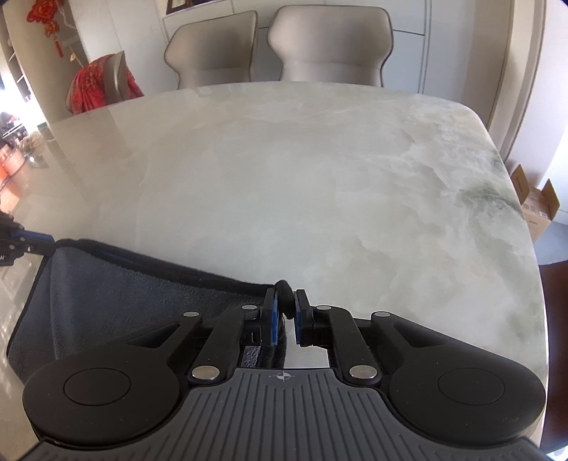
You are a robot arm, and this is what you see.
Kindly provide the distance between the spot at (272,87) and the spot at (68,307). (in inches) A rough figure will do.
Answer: 19 inches.
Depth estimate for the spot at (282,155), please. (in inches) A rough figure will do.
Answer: 12 inches.
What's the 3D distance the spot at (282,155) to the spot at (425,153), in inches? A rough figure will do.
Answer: 7 inches.
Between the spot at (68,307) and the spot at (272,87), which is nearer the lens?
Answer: The spot at (68,307).
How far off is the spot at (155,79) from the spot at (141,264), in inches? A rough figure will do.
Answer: 62 inches.
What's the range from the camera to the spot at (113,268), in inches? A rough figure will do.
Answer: 9 inches.
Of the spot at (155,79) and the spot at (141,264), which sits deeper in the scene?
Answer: The spot at (155,79).
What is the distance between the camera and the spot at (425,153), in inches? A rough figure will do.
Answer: 11 inches.
